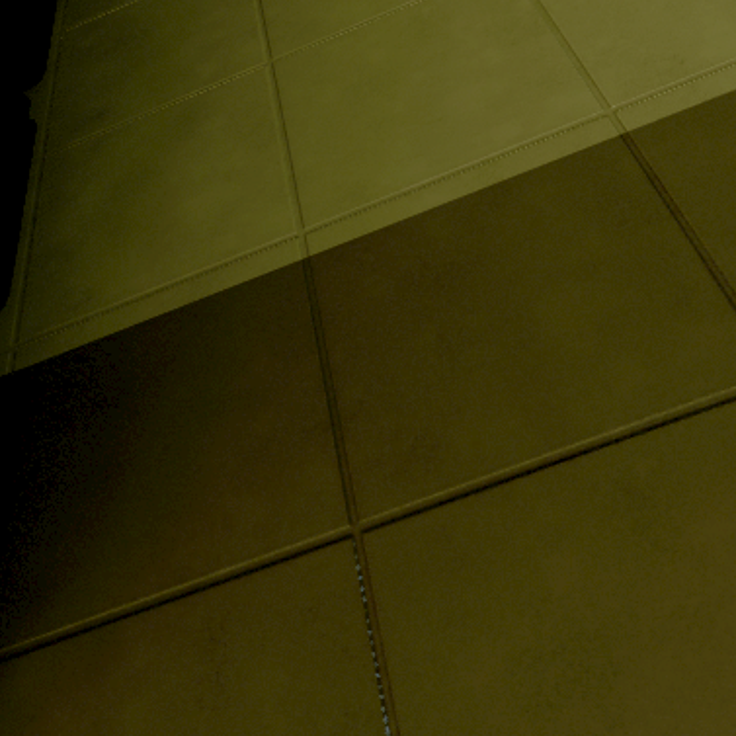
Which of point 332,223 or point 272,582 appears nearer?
point 272,582

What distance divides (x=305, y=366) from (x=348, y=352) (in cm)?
6

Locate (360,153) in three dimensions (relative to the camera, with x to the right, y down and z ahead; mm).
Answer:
(-5, -349, 1067)

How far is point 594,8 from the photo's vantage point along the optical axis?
1055mm

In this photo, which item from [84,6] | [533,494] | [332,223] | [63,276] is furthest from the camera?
[84,6]

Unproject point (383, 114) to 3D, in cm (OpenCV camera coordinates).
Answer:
(3, -43, 110)

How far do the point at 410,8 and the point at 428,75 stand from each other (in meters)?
0.22

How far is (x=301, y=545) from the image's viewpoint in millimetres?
724

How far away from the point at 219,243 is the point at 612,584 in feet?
2.61

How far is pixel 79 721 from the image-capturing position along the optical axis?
71 centimetres

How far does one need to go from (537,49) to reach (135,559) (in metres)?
0.98

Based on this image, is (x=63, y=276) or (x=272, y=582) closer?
(x=272, y=582)

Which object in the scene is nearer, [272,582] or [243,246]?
[272,582]

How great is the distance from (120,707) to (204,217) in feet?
2.44

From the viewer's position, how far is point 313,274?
0.95 meters

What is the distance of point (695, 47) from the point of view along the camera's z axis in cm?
92

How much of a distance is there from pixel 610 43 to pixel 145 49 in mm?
1027

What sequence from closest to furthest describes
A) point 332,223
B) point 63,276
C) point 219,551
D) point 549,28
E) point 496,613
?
point 496,613, point 219,551, point 332,223, point 549,28, point 63,276

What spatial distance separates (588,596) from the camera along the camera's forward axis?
22.6 inches

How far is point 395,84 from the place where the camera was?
3.72ft

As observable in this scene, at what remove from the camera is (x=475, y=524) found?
66 cm

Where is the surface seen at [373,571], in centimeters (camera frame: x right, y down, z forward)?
(1, 22, 67)

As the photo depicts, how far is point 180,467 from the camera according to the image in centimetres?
85
